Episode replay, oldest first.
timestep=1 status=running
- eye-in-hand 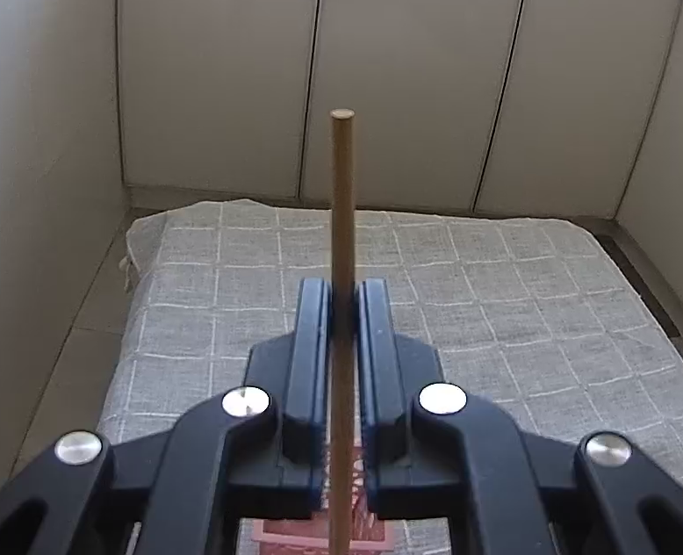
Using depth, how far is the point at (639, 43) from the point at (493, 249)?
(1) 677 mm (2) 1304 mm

1

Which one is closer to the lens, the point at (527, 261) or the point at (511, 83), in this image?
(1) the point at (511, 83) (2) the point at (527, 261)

2

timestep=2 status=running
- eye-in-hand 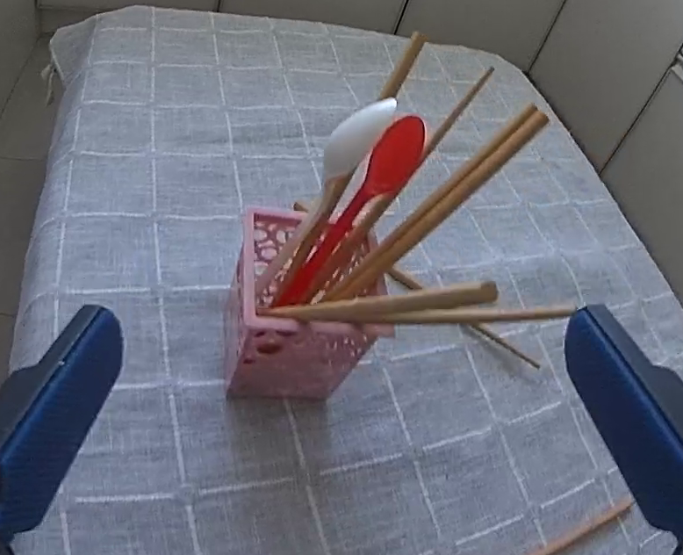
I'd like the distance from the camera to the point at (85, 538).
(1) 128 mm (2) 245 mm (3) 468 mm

2

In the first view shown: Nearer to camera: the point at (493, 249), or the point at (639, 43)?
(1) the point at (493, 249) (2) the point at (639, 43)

1

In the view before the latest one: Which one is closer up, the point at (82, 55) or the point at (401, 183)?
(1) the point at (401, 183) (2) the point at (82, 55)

2

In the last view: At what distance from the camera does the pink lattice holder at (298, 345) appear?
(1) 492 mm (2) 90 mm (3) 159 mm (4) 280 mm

4

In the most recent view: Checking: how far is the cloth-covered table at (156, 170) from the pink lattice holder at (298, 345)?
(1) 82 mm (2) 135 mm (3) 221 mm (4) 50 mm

3

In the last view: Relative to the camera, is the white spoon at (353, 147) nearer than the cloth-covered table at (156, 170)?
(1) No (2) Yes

2

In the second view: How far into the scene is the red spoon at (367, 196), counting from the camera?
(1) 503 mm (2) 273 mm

2

